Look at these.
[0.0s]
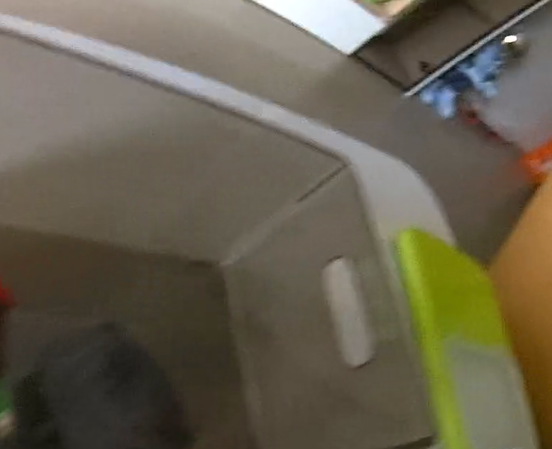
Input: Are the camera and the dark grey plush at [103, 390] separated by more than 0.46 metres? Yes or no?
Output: No
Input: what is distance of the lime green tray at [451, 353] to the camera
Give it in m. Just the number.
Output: 0.6
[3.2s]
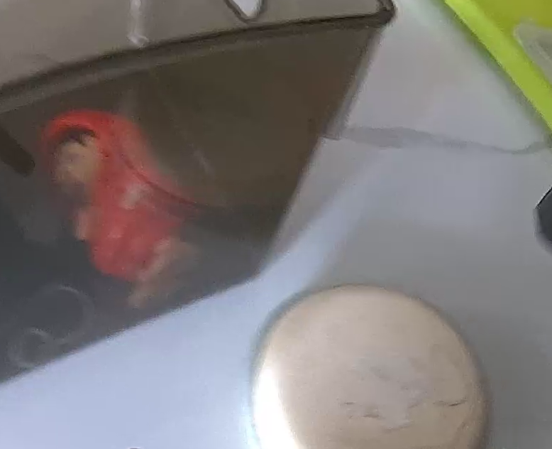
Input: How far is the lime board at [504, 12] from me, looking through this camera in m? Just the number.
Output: 0.4
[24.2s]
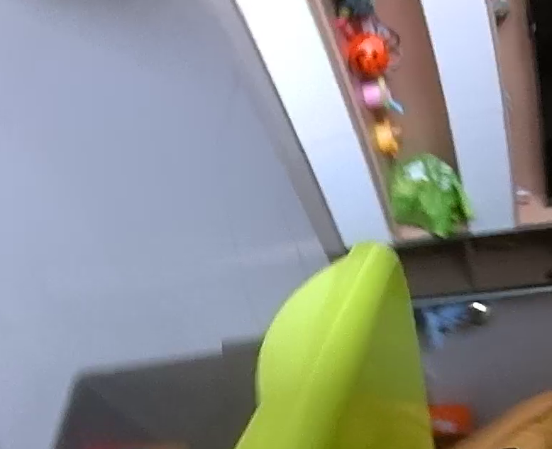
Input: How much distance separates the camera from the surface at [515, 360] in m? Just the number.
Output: 2.7
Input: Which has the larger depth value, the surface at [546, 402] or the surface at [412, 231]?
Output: surface at [412, 231]
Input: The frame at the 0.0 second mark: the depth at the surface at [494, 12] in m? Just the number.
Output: 2.0
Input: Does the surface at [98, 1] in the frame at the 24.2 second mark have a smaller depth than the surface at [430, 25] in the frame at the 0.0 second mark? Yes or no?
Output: Yes
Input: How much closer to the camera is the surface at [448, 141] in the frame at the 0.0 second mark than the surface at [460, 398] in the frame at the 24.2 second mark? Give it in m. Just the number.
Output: 0.8
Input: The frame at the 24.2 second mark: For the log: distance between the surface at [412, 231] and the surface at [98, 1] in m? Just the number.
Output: 1.9
